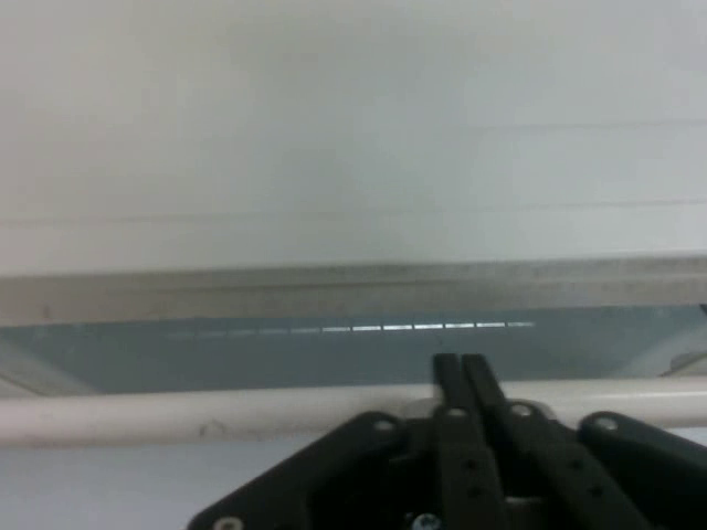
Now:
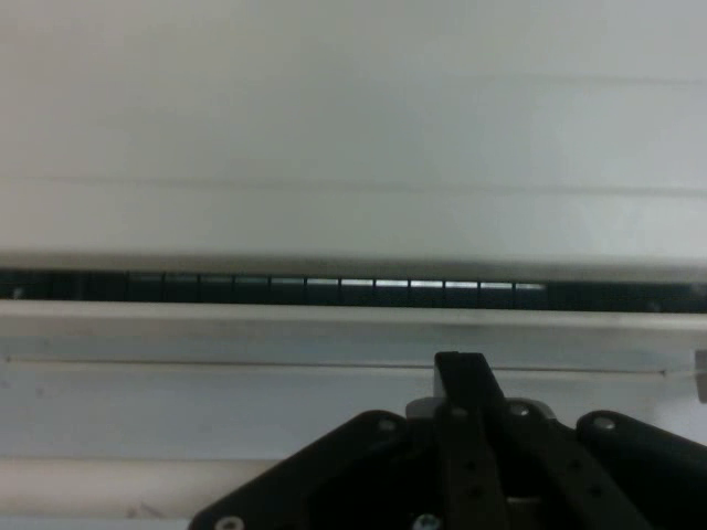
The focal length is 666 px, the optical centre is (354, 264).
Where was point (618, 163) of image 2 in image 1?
[566, 186]
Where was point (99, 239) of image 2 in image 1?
[176, 262]
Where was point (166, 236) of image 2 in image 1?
[225, 258]
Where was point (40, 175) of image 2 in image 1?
[129, 217]
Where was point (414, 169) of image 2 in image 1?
[411, 198]
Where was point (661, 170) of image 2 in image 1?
[600, 189]
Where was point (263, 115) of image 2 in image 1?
[294, 165]
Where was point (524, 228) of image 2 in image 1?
[498, 237]
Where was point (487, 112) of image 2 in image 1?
[464, 153]
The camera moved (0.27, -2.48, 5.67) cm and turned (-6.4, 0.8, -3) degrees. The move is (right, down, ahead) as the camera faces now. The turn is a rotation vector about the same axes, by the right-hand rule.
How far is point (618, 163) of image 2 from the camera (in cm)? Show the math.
In image 1: (566, 186)
Lens distortion: small
Corrected for the turn = (566, 186) rotated by (6.4, -0.8, 3) degrees = (565, 121)
Parallax in x = 565 - 618 = -53 px
Pixels from centre = 565 - 354 = 211 px
Depth = (focal length * move right - pixels from centre * move ahead) / parallax = (666 * 0.27 - 211 * 5.67) / (-53) = (179.82 - 1196.37) / (-53) = -1016.55 / (-53) = 19.2 cm
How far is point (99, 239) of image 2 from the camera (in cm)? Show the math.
In image 1: (176, 262)
Lens distortion: small
Corrected for the turn = (176, 262) rotated by (6.4, -0.8, 3) degrees = (167, 177)
Parallax in x = 167 - 99 = 68 px
Pixels from centre = 167 - 354 = -187 px
Depth = (focal length * move right - pixels from centre * move ahead) / parallax = (666 * 0.27 - (-187) * 5.67) / 68 = (179.82 - (-1060.29)) / 68 = 1240.11 / 68 = 18.2 cm
